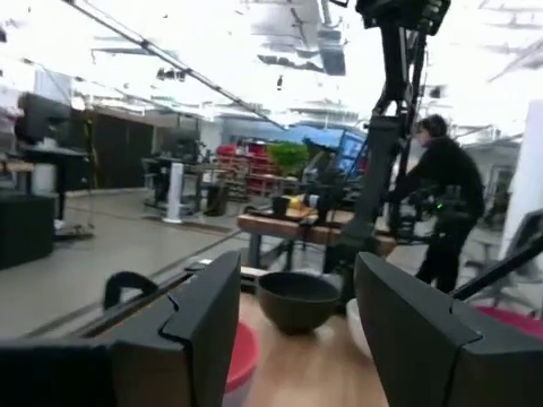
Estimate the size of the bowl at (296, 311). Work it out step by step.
Physical size: about 13.2 cm
Edge pixels: (259, 303), (336, 303)
Size in pixels = 336 - 259 = 77 px
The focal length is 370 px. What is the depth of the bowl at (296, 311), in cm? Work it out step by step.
Distance = focal length * physical size / size in pixels = 370 * 13.2 / 77 = 63.4 cm
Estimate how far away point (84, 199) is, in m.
5.660
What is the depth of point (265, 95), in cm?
544.8
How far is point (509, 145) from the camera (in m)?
4.455
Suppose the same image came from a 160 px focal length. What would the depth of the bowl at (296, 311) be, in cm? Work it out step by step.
Distance = focal length * physical size / size in pixels = 160 * 13.2 / 77 = 27.4 cm
